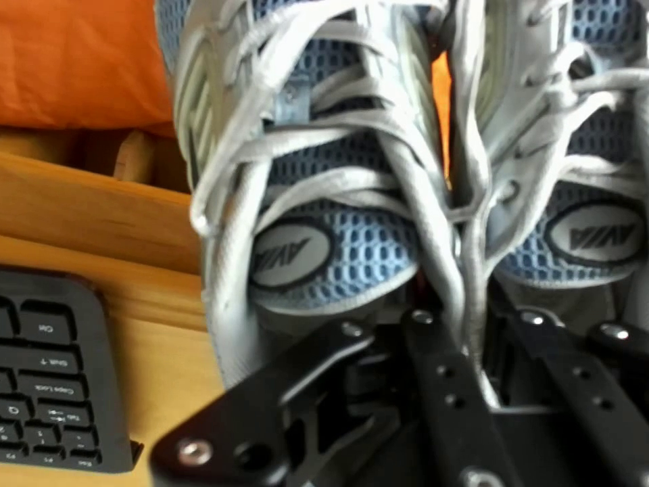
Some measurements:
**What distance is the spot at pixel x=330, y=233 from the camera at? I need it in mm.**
122 millimetres.

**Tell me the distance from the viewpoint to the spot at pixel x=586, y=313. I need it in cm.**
14.2 centimetres.

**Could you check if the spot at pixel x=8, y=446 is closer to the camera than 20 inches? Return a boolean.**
True

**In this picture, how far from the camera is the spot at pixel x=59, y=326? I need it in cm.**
21.8 centimetres.

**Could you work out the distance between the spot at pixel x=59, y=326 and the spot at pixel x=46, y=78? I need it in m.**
0.211 metres.

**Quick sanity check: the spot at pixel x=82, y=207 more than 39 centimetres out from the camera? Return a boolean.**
False

